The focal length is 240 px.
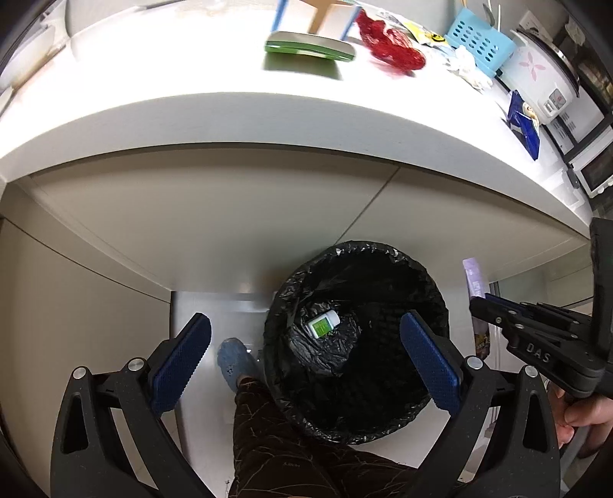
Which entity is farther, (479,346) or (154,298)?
(154,298)

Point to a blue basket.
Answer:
(478, 38)

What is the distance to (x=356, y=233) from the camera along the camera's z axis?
313 mm

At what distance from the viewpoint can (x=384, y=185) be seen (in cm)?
20.6

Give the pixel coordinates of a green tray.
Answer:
(307, 48)

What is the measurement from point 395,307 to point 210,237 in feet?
1.08

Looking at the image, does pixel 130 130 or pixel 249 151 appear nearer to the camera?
pixel 130 130

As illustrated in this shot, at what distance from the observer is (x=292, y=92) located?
9.7 cm

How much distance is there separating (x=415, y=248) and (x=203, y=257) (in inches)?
14.45

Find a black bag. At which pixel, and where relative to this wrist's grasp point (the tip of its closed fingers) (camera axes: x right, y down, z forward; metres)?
(421,276), offset (0.177, 0.003, 0.192)

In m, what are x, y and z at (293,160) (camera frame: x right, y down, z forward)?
(-0.008, -0.070, 0.172)

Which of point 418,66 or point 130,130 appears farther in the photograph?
point 418,66

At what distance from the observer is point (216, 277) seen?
535 millimetres

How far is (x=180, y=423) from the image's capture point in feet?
2.10

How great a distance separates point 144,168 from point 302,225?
18.9 cm

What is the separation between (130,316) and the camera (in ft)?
1.43

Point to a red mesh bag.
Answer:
(391,38)

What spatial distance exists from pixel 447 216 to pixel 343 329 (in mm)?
345

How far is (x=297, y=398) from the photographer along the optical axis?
0.25 m

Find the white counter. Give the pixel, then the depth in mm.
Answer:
(191, 110), 97 mm

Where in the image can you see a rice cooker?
(540, 76)

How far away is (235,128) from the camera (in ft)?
0.37

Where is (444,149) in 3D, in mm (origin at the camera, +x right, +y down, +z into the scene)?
(95, -69, 128)
